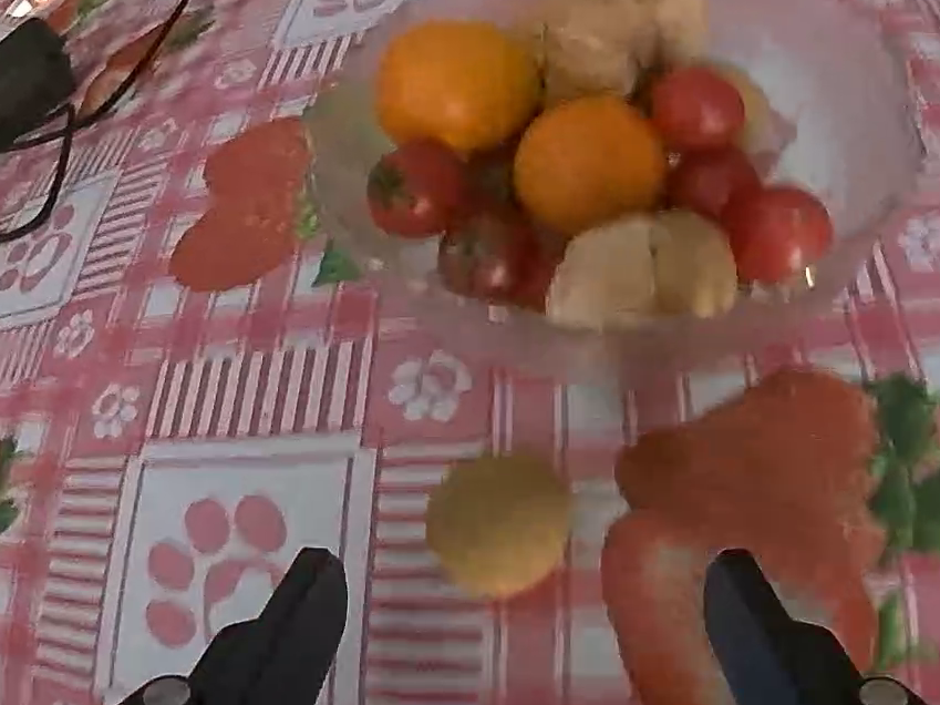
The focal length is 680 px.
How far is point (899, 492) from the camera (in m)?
0.122
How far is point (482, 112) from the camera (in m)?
0.135
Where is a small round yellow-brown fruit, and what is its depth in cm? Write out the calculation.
Position in the image: (498, 512)
Opposite edges: (426, 525), (569, 525)
Size in pixels = 569 - 426 = 143 px
Physical size ~ 2.5 cm
Distance from the camera = focal length * physical size / size in pixels = 680 * 2.5 / 143 = 11.9 cm
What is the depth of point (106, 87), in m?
0.277
